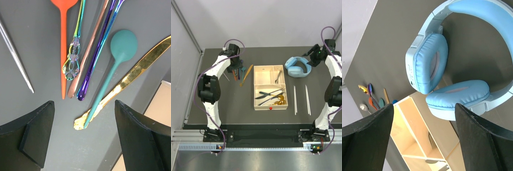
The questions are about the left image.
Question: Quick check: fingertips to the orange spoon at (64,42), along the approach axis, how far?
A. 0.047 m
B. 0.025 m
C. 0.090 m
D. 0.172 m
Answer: C. 0.090 m

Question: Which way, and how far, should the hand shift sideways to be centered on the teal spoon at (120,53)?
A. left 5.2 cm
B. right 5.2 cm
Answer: B. right 5.2 cm

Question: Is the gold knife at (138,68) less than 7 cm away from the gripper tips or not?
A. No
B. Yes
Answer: A. No

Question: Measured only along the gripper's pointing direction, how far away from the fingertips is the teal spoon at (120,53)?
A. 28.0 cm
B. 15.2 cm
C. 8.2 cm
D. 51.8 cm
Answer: C. 8.2 cm

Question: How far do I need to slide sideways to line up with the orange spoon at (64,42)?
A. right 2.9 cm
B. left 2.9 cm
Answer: B. left 2.9 cm

